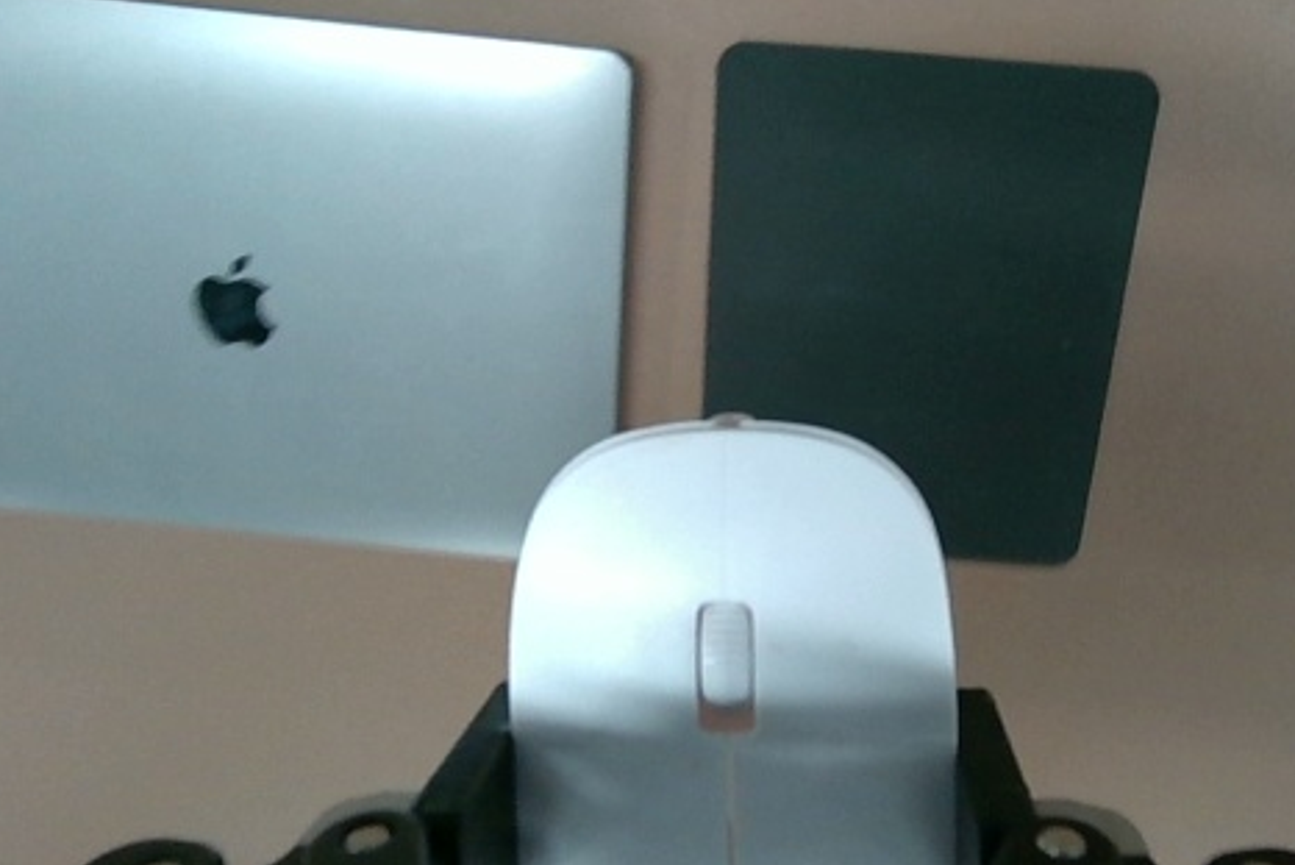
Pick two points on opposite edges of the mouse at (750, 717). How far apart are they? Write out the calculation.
Physical size ≈ 6.0 cm
Edges: (513, 720), (954, 715)
Apparent size = √((954 - 513)² + (720 - 715)²) = 441 px
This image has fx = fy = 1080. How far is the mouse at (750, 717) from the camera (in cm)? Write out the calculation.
Distance from the camera = focal length × physical size / apparent size = 1080 × 6.0 / 441 = 14.7 cm
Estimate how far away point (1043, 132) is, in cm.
40.1
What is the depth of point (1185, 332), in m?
0.430
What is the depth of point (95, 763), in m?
0.501
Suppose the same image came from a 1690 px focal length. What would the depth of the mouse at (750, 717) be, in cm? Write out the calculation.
Distance from the camera = focal length × physical size / apparent size = 1690 × 6.0 / 441 = 23.0 cm
